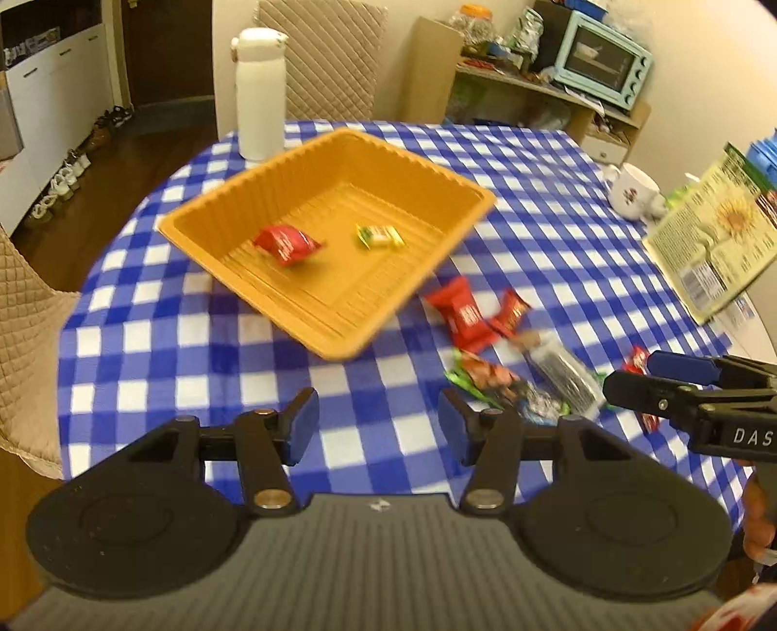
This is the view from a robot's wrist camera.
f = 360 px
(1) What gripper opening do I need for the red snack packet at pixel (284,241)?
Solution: 34 millimeters
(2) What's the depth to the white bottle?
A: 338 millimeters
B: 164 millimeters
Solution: A
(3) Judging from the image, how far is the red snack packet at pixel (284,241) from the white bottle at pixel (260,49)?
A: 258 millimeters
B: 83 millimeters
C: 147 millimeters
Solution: A
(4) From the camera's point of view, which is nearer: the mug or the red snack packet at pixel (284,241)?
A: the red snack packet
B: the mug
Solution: A
